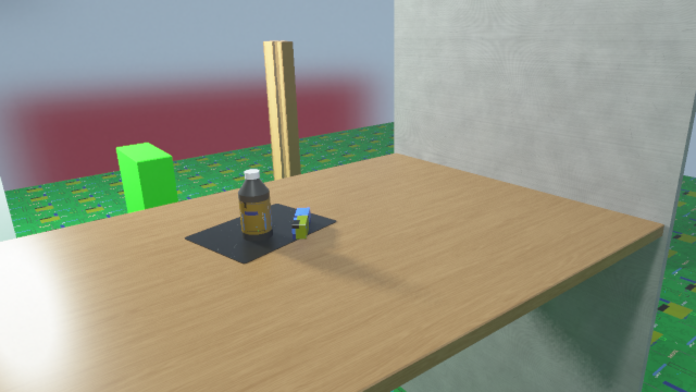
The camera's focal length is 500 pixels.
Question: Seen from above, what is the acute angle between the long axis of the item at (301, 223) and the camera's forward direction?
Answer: 2 degrees

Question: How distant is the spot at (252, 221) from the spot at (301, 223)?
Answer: 9.9 cm

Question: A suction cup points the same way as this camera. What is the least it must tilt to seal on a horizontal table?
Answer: 71 degrees

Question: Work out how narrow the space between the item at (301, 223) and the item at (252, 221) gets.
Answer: 4.5 cm

